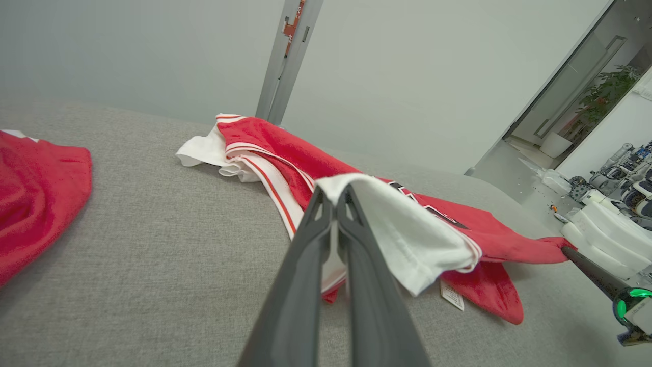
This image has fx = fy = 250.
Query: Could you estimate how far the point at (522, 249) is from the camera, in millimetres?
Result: Its depth is about 279 millimetres.
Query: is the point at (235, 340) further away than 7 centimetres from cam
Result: yes
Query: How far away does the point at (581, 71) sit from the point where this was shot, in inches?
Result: It's about 130.7 inches away.
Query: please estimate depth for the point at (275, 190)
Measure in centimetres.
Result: It's 25.7 centimetres away.
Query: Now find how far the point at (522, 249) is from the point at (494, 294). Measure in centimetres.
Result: It's about 6.8 centimetres.
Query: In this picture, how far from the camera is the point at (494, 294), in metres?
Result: Approximately 0.254 metres.
